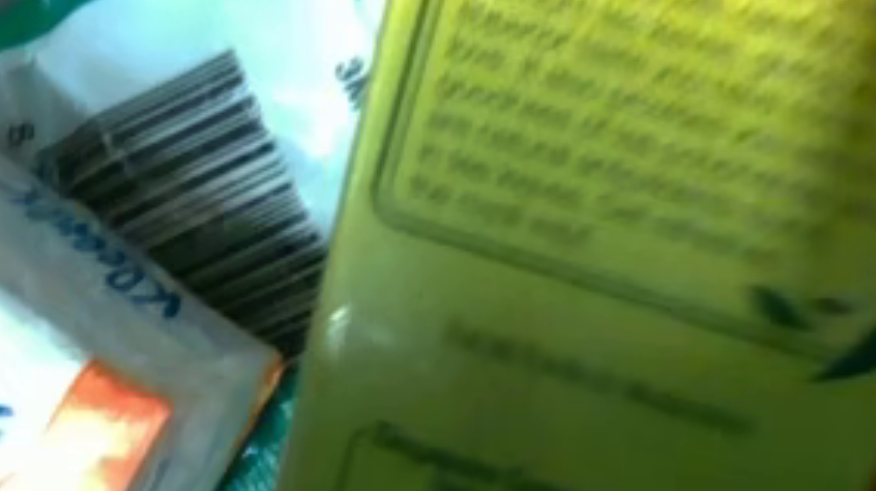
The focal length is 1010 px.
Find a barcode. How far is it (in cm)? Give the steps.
Location: (172, 163)
Opposite edges: (132, 99), (245, 327)
Size in pixels = √((245 - 132)² + (327 - 99)²) = 254 px
Physical size ≈ 2.9 cm
Depth = focal length × physical size / size in pixels = 1010 × 2.9 / 254 = 11.5 cm
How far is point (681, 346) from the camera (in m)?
0.061
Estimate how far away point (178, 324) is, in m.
0.106
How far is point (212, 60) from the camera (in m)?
0.113
